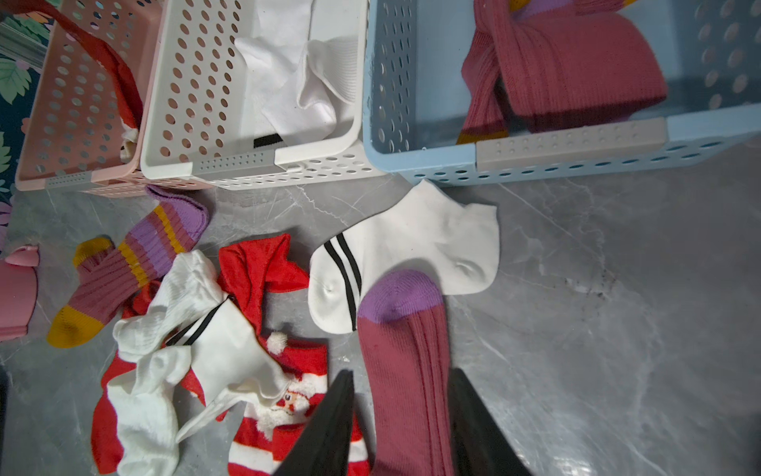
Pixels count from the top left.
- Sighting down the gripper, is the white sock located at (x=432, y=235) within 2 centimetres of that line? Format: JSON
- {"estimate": false}
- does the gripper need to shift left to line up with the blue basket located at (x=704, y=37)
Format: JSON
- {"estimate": false}
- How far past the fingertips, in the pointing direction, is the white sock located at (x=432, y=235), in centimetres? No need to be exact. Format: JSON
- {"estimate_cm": 13}
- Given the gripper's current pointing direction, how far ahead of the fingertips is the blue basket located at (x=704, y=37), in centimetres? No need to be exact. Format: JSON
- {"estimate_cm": 14}
